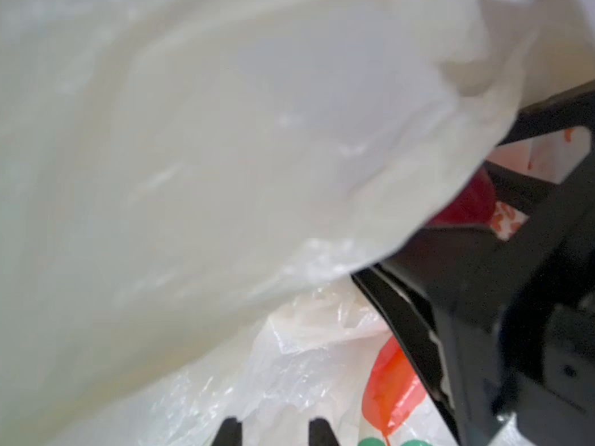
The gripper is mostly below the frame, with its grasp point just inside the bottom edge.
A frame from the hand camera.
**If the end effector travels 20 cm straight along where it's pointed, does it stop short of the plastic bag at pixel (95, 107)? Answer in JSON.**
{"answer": false}

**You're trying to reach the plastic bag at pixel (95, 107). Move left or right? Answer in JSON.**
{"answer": "left"}

